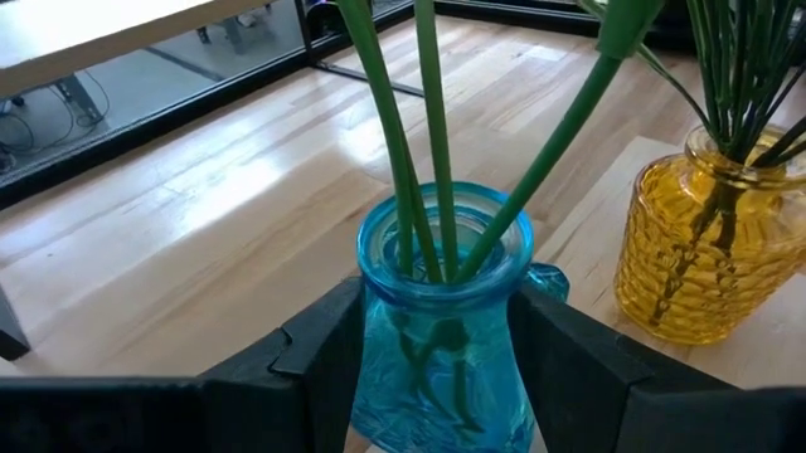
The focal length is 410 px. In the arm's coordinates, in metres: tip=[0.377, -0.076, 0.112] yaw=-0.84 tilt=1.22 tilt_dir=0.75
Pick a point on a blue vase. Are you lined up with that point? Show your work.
Blue vase: at (441, 403)
Where the gripper would land if lowered straight down: (443, 300)
Error right in the picture ≈ -0.001 m
Error up in the picture ≈ -0.016 m
Picture right, in the arm's axes = (cos(yaw), sin(yaw)) = (cos(-0.84), sin(-0.84)) = (0.667, -0.745)
Picture up, in the arm's axes = (-sin(yaw), cos(yaw)) = (0.745, 0.667)
Move = error right × picture right + error up × picture up = -0.001 × (0.667, -0.745) + (-0.016) × (0.745, 0.667) = (-0.013, -0.010) m
New position = tip + move = (0.377, -0.076) + (-0.013, -0.010) = (0.364, -0.086) m
Length of the move = √((-0.013)² + (-0.010)²) = 0.016 m
Lined up (within 0.02 m)? 0.016 < 0.02, so yes
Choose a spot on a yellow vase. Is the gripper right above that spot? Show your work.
Yellow vase: at (714, 234)
Where the gripper would land if lowered straight down: (443, 300)
Error right in the picture ≈ 0.117 m
Error up in the picture ≈ 0.056 m
Picture right, in the arm's axes = (cos(yaw), sin(yaw)) = (cos(-0.84), sin(-0.84)) = (0.667, -0.745)
Picture up, in the arm's axes = (-sin(yaw), cos(yaw)) = (0.745, 0.667)
Move = error right × picture right + error up × picture up = 0.117 × (0.667, -0.745) + 0.056 × (0.745, 0.667) = (0.120, -0.050) m
New position = tip + move = (0.377, -0.076) + (0.120, -0.050) = (0.497, -0.126) m
Length of the move = √(0.120² + (-0.050)²) = 0.130 m
Lined up (within 0.02 m)? 0.130 ≥ 0.02, so no
